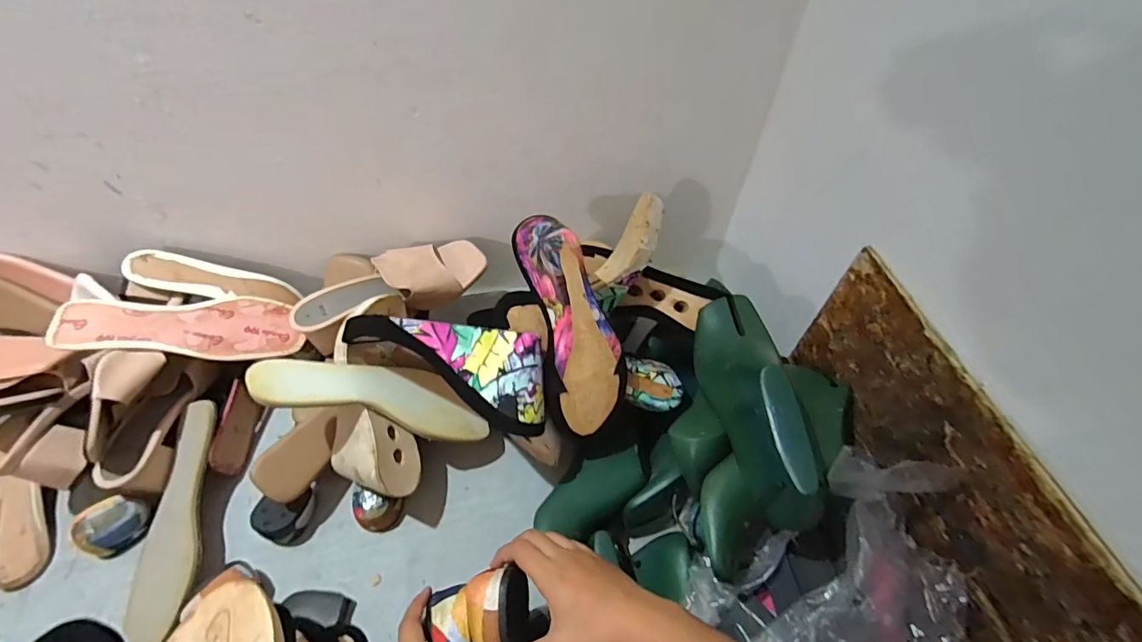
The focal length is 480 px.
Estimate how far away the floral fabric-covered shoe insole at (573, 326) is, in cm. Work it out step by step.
Endpoints: (536, 215), (599, 428)
Physical size ≈ 22.5 cm
Size in pixels = √((599 − 536)² + (428 − 215)²) = 222 px
Distance from the camera = focal length × physical size / size in pixels = 480 × 22.5 / 222 = 48.6 cm
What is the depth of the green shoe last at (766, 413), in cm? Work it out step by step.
Endpoints: (708, 305), (812, 526)
Physical size ≈ 23.0 cm
Size in pixels = √((812 − 708)² + (526 − 305)²) = 244 px
Distance from the camera = focal length × physical size / size in pixels = 480 × 23.0 / 244 = 45.2 cm
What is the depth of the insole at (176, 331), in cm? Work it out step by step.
Endpoints: (45, 331), (299, 331)
Physical size ≈ 29.7 cm
Size in pixels = 299 − 45 = 254 px
Distance from the camera = focal length × physical size / size in pixels = 480 × 29.7 / 254 = 56.1 cm
